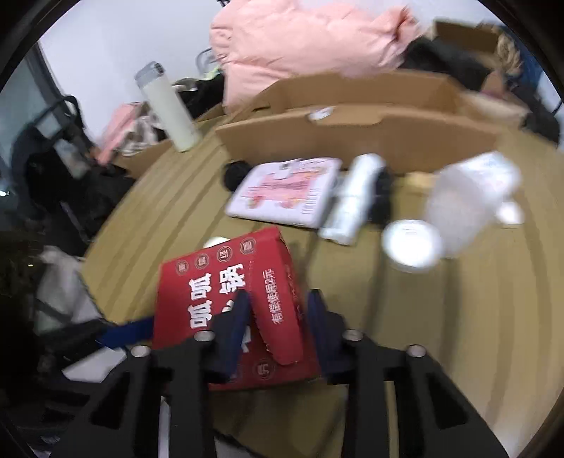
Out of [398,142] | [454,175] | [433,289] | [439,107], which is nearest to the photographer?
[454,175]

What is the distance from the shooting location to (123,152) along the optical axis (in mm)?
631

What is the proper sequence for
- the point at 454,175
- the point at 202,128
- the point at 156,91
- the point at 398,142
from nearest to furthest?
the point at 454,175 → the point at 398,142 → the point at 156,91 → the point at 202,128

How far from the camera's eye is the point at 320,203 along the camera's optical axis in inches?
6.68

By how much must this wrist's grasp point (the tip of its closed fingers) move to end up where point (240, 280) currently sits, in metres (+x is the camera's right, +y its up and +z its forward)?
(-0.023, 0.012, -0.005)

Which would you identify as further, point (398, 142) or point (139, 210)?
point (139, 210)

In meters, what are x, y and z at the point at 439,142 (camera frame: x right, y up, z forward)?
(0.144, 0.087, 0.140)

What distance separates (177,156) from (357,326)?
47.2cm

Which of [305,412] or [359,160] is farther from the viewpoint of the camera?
[359,160]

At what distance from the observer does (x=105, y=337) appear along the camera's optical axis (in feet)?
0.348

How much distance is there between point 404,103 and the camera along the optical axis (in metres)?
0.268

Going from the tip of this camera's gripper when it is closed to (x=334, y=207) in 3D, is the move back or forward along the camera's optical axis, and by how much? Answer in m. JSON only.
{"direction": "forward", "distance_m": 0.043}

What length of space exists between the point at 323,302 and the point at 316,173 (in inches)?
4.85

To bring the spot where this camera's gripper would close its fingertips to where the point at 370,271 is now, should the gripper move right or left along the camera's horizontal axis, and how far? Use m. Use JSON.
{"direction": "right", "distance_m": 0.066}

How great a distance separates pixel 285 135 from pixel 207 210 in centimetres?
12.6

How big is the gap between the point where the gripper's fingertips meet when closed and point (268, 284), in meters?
0.017

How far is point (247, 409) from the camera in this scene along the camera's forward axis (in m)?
0.112

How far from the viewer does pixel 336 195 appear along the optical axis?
0.175 metres

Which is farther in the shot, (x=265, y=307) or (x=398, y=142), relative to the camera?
(x=398, y=142)

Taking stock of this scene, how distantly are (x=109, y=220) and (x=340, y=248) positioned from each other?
1.556ft

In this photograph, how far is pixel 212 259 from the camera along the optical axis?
0.455 feet

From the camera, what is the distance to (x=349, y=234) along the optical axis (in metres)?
0.157

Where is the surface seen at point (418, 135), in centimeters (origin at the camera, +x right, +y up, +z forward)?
(12.4, 9.2, 14.6)

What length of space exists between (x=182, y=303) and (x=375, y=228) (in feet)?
0.510

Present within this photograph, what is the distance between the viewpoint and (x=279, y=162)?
222mm

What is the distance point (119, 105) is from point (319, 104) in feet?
5.263

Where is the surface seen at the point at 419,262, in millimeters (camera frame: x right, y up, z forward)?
(96, -16, 125)
